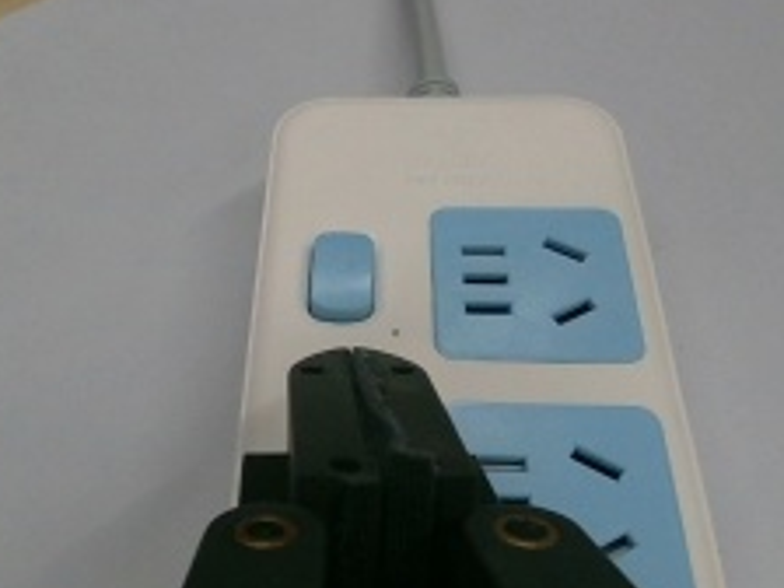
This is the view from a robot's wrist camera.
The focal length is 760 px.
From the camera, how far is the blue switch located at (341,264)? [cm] around 13.4 centimetres
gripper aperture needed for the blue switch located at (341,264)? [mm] around 11 millimetres
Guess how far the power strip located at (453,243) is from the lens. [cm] around 13.8 centimetres
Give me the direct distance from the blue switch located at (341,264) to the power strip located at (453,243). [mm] around 21 millimetres
